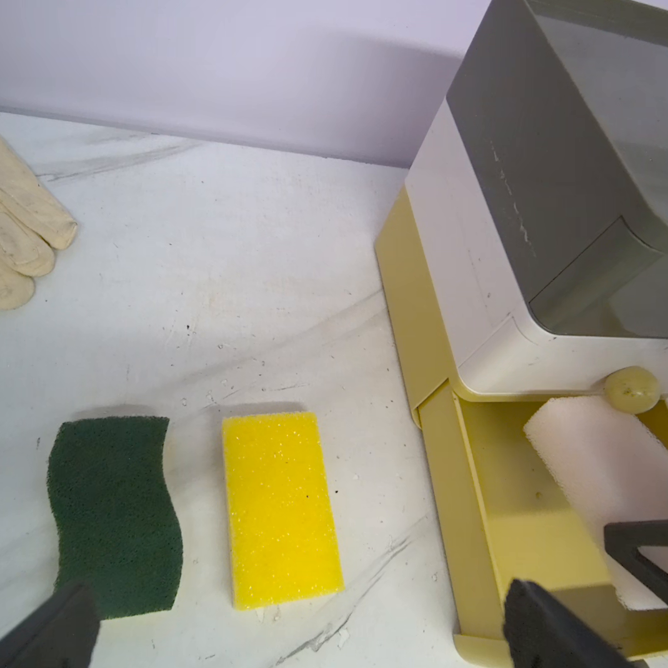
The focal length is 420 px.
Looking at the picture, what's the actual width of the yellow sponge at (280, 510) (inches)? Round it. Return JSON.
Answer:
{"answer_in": 3}
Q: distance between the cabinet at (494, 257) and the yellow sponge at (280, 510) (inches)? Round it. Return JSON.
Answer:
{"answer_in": 8}
